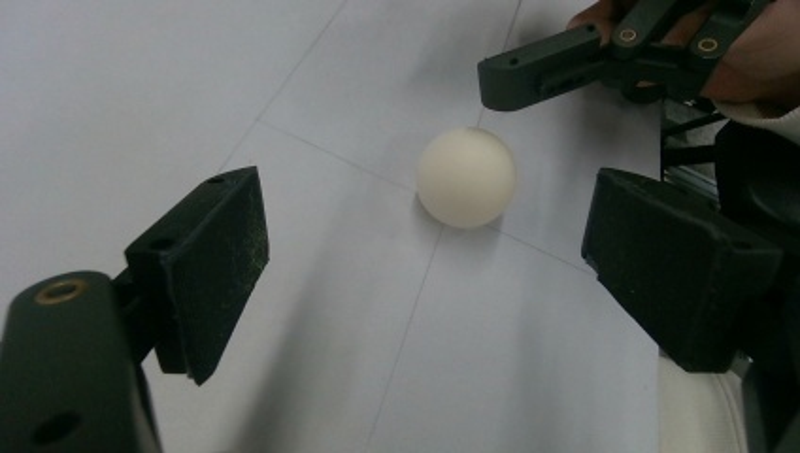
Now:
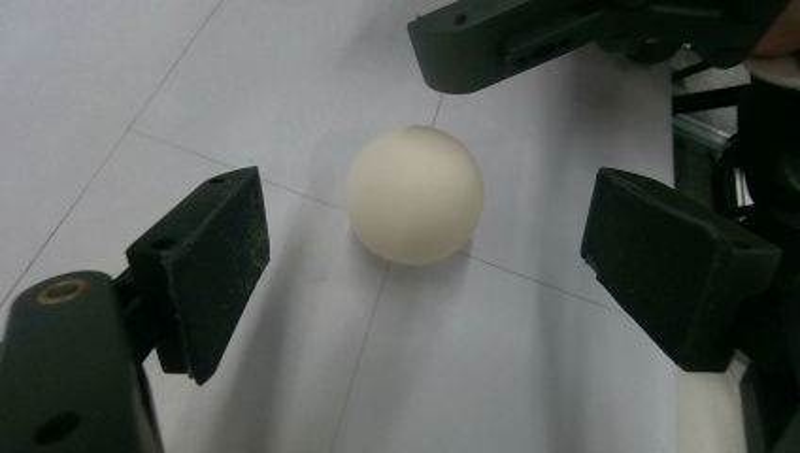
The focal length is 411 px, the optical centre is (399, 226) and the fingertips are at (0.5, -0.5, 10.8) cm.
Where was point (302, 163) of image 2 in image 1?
[379, 153]
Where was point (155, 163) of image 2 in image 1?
[276, 145]
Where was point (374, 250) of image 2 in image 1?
[435, 215]
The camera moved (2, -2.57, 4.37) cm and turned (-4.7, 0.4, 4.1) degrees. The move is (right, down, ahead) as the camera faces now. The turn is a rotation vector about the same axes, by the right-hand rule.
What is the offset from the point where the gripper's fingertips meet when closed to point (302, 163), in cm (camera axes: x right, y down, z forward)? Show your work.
Match in image 1: (379, 153)
Lens distortion: small
Without the rotation = (379, 153) rotated by (4.7, -0.4, -4.1) degrees = (369, 119)
Parallax in x = 369 - 302 = 67 px
Pixels from centre = 369 - 399 = -30 px
Depth = (focal length · move right - pixels from centre · move ahead) / parallax = (411 · 2 - (-30) · 4.37) / 67 = (822 - (-131.1)) / 67 = 953.1 / 67 = 14.2 cm
Right of the camera = (x - centre x) · depth / focal length = (302 - 399) · 14.2 / 411 = -3.4 cm
Down from the camera = (y - centre y) · depth / focal length = (163 - 226) · 14.2 / 411 = -2.2 cm
Offset = (right, down, depth) - fingertips = (-3.4, -2.2, 14.2) - (0.5, -0.5, 10.8) = (-3.9, -1.7, 3.4) cm
Would the fingertips close on that exact spot? no
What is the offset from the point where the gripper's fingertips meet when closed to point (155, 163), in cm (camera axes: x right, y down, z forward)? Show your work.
Match in image 1: (276, 145)
Lens distortion: small
Without the rotation = (276, 145) rotated by (4.7, -0.4, -4.1) degrees = (264, 119)
Parallax in x = 264 - 155 = 109 px
Pixels from centre = 264 - 399 = -135 px
Depth = (focal length · move right - pixels from centre · move ahead) / parallax = (411 · 2 - (-135) · 4.37) / 109 = (822 - (-589.95)) / 109 = 1411.95 / 109 = 13.0 cm
Right of the camera = (x - centre x) · depth / focal length = (155 - 399) · 13.0 / 411 = -7.7 cm
Down from the camera = (y - centre y) · depth / focal length = (163 - 226) · 13.0 / 411 = -2.0 cm
Offset = (right, down, depth) - fingertips = (-7.7, -2.0, 13.0) - (0.5, -0.5, 10.8) = (-8.2, -1.5, 2.2) cm
Would the fingertips close on that exact spot? no
